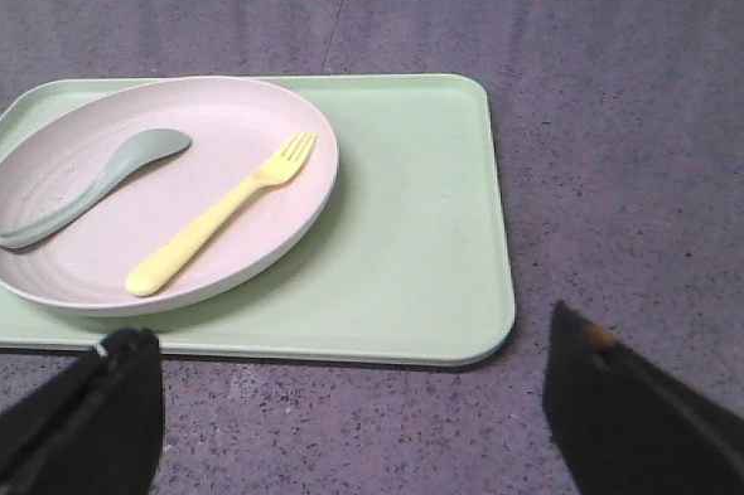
**Question:** Within 2 in, is the end effector aimed at the plate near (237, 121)? Write 1 for yes and 0 for no.
**Answer:** 0

**Question:** In a straight line, how far is the fork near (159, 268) from the fingertips?
**Answer:** ~10.1 in

**Question:** Distance-wise, which is closer to the fingertips: the grey-green spoon or the green tray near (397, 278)?
**Answer:** the green tray

**Question:** Approach-axis distance from fingertips to the plate, please.
**Answer:** ~14.0 in

